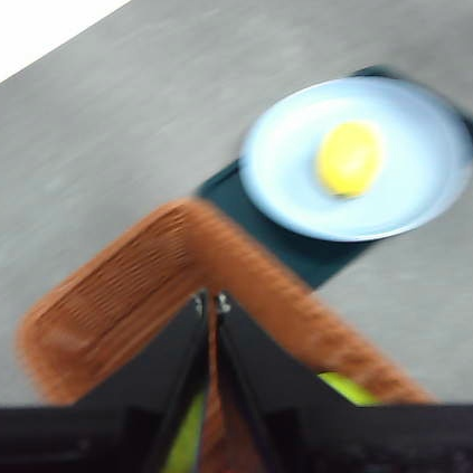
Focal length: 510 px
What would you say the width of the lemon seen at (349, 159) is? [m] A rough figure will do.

Looks like 0.06 m.

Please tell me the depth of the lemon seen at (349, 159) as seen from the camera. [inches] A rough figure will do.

It's about 19 in away.

